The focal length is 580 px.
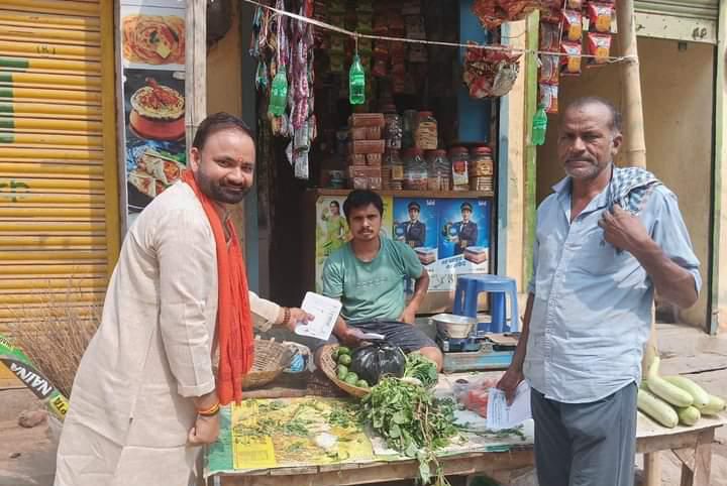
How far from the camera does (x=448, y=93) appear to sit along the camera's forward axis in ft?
18.1

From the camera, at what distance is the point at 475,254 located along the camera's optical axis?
5.33 meters

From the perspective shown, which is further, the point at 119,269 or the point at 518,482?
the point at 518,482

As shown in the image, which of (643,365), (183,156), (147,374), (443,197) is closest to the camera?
(147,374)

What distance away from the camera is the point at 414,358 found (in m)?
3.45

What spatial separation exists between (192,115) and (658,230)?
208cm

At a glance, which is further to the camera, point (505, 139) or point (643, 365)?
point (505, 139)

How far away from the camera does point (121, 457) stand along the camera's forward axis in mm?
2168

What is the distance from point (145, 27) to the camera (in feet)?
13.1

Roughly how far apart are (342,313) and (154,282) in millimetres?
2003

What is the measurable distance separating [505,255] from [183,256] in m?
3.91

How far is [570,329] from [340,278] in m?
2.00

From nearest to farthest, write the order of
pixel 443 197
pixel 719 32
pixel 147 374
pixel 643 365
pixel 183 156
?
pixel 147 374, pixel 643 365, pixel 183 156, pixel 443 197, pixel 719 32

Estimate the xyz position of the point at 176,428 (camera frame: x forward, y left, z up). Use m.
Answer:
(2.21, 0.71, -0.70)

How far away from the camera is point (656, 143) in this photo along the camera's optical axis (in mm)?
7121

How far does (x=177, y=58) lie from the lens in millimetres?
4047

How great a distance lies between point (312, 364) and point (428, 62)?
10.8 feet

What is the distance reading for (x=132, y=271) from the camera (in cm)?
213

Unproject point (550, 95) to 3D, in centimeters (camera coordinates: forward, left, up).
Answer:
(465, -149, 118)

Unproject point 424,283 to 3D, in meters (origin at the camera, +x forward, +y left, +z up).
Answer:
(4.29, -0.45, -0.30)

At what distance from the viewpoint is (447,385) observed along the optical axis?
144 inches

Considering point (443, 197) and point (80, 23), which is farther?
point (443, 197)

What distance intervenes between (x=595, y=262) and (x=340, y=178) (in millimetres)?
3060
